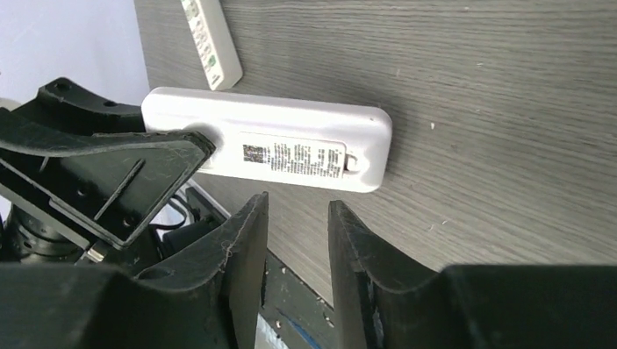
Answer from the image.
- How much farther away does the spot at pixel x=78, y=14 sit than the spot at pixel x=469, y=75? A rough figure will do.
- 0.38 meters.
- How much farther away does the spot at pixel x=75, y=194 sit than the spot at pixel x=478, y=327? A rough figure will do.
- 0.18 meters.
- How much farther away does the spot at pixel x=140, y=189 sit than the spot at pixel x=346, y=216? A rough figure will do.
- 0.09 meters.
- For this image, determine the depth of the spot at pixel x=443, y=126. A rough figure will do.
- 0.18 meters.
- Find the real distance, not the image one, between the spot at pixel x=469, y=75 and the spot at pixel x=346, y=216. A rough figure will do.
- 0.09 meters.
